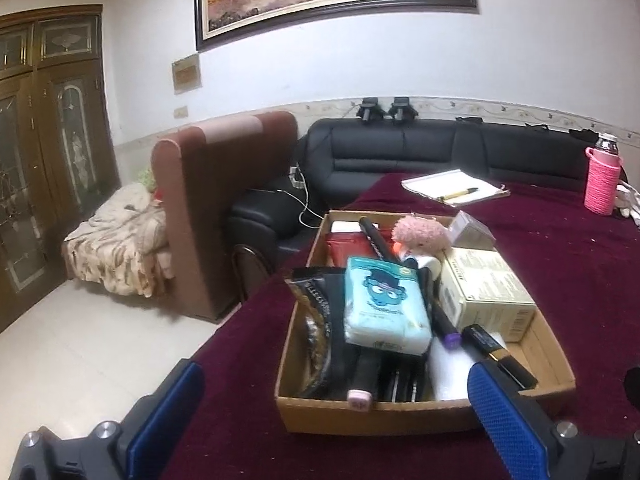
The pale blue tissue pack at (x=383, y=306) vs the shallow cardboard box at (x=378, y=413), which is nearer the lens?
The shallow cardboard box
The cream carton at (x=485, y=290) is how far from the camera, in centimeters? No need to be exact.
25 centimeters
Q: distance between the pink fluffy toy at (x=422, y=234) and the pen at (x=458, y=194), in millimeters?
387 millimeters
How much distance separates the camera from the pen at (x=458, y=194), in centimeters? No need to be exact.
61 centimeters
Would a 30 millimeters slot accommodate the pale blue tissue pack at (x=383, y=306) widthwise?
Nope
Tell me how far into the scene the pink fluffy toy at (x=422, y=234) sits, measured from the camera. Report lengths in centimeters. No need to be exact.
29 centimeters
